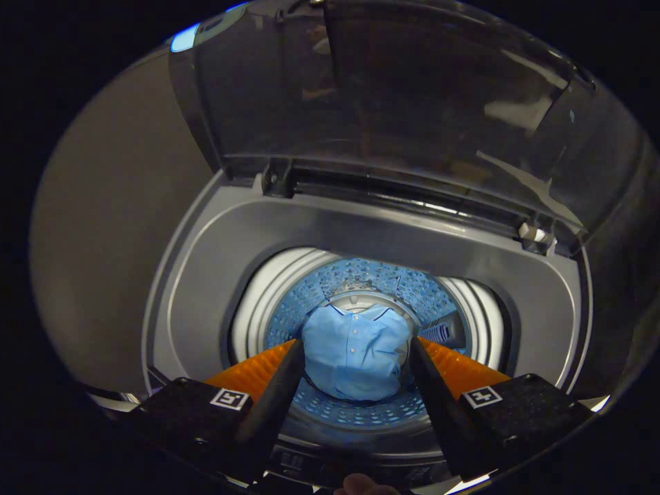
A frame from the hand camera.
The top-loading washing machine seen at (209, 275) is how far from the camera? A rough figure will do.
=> around 185 millimetres
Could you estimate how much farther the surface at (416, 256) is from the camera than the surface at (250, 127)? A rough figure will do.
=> around 42 millimetres
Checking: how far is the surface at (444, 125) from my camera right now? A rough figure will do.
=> around 115 millimetres
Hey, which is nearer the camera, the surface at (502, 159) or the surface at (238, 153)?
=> the surface at (502, 159)
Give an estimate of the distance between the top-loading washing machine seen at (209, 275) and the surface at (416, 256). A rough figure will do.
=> around 198 millimetres
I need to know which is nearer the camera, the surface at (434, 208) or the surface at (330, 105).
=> the surface at (330, 105)
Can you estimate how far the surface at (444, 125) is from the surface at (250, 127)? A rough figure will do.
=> around 156 millimetres
